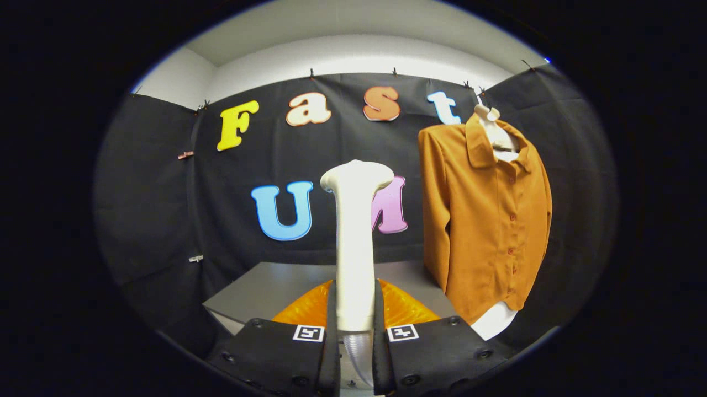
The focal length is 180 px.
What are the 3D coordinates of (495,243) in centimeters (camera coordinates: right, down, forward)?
(30.9, 9.7, 31.0)

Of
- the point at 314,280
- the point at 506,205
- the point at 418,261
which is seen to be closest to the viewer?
the point at 506,205

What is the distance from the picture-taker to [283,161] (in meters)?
0.80

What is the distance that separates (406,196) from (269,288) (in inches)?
28.99

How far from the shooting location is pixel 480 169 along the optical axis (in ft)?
1.02

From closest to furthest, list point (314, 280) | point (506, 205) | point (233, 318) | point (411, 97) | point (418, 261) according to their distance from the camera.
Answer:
point (233, 318)
point (506, 205)
point (314, 280)
point (418, 261)
point (411, 97)

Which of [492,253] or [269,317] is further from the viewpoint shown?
[492,253]

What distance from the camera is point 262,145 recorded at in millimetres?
782

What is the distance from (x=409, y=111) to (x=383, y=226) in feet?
2.38

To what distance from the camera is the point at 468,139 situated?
0.31 m

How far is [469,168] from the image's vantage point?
0.31 metres

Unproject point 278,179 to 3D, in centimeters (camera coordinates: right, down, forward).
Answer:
(-38.2, -14.6, 81.0)

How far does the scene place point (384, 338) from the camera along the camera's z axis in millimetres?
62

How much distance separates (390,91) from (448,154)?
79.3 cm

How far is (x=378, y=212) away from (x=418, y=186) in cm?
24.9

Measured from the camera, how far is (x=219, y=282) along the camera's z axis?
2.653ft

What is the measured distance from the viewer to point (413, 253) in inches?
34.83

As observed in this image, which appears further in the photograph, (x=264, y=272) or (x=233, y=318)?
(x=264, y=272)

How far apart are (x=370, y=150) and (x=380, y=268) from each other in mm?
626

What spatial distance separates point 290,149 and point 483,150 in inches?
31.32

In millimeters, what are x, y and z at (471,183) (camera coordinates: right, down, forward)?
(233, -51, 313)

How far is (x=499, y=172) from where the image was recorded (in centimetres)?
30.1
